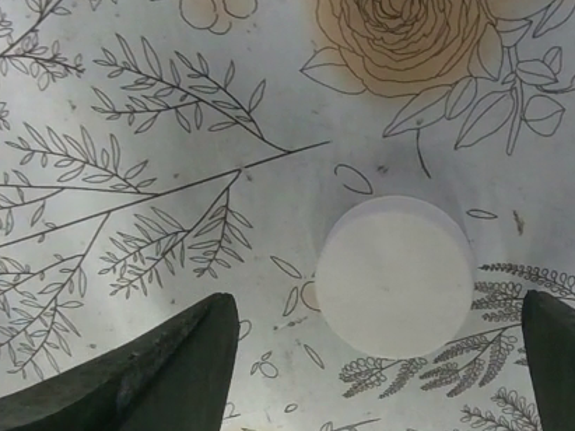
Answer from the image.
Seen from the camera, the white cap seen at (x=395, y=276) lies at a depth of 14cm.
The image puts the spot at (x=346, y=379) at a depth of 17cm.
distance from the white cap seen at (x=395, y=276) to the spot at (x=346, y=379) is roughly 4cm
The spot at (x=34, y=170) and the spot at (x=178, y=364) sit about 9cm from each other.
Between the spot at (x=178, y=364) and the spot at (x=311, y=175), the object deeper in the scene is the spot at (x=311, y=175).
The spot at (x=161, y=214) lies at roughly 17cm from the camera.
